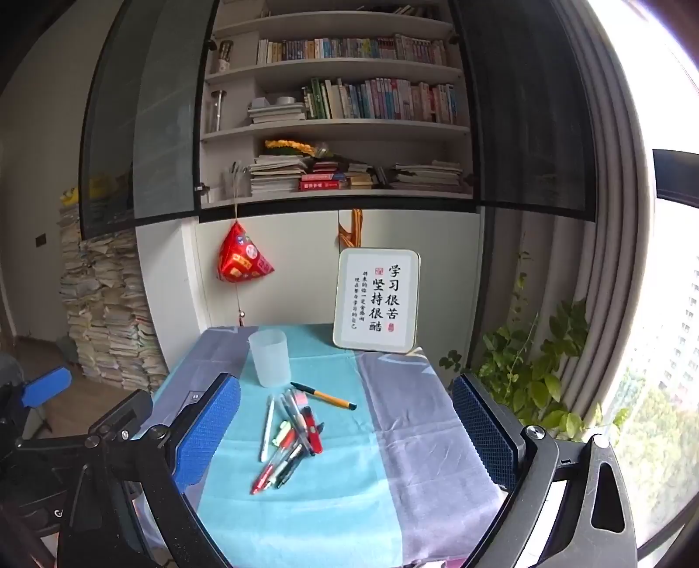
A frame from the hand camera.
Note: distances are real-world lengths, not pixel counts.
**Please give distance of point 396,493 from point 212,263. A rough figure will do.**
907 mm

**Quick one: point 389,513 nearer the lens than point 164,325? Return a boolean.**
True

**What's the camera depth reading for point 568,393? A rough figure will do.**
520 mm

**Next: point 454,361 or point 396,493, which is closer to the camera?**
Point 396,493

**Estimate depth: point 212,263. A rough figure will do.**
887 mm

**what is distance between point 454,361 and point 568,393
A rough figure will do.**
395 mm

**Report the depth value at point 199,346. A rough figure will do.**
630 mm

